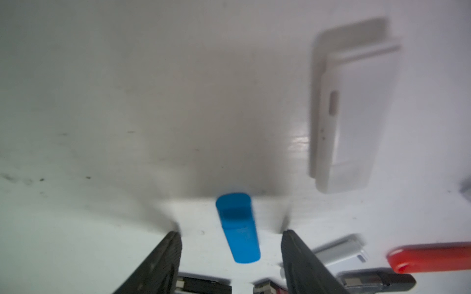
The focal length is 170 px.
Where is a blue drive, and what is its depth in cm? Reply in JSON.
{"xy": [238, 229], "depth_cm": 8.3}
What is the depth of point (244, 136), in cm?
6.3
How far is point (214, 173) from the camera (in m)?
0.073
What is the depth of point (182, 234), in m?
0.099
